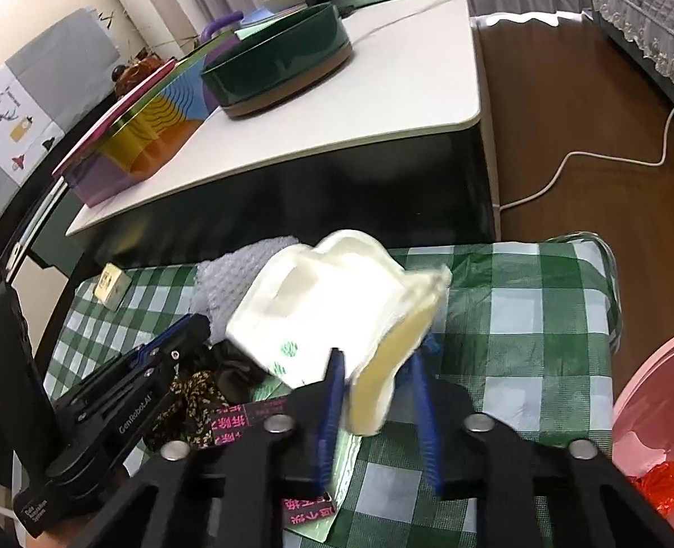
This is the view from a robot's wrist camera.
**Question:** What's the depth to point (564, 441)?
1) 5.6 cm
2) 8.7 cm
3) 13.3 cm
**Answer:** 3

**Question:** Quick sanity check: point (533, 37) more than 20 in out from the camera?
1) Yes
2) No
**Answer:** 1

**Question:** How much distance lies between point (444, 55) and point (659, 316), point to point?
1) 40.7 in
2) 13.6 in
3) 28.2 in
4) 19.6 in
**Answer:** 4

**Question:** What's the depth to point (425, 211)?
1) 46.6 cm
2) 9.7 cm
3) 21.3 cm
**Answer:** 3

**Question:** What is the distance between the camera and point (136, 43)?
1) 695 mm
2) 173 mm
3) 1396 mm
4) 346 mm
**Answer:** 3

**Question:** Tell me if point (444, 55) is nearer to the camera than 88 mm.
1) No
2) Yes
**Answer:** 1

